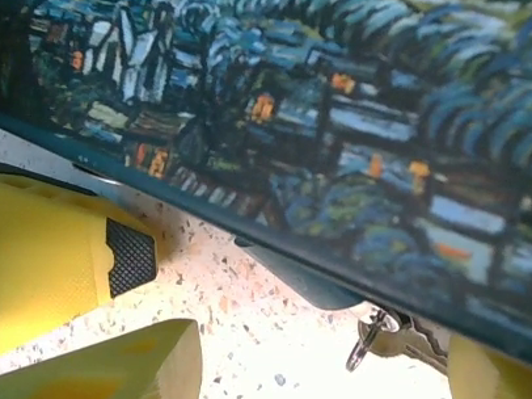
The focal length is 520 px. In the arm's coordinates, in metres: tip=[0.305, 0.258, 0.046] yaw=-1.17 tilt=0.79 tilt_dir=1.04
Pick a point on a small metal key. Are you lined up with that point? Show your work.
Small metal key: pixel (414, 337)
Spot straight below the gripper: (399, 316)
Offset right in the picture ≈ 0.003 m
Offset up in the picture ≈ -0.005 m
Picture right, in the arm's axes = (cos(yaw), sin(yaw)) = (cos(-1.17), sin(-1.17)) = (0.390, -0.921)
Picture up, in the arm's axes = (-sin(yaw), cos(yaw)) = (0.921, 0.390)
Move = offset right × picture right + offset up × picture up = 0.003 × (0.390, -0.921) + (-0.005) × (0.921, 0.390) = (-0.003, -0.005) m
New position = tip + move = (0.305, 0.258) + (-0.003, -0.005) = (0.302, 0.253) m
Length of the move = √((-0.003)² + (-0.005)²) = 0.006 m
Lined up (within 0.02 m)? 0.006 < 0.02, so yes
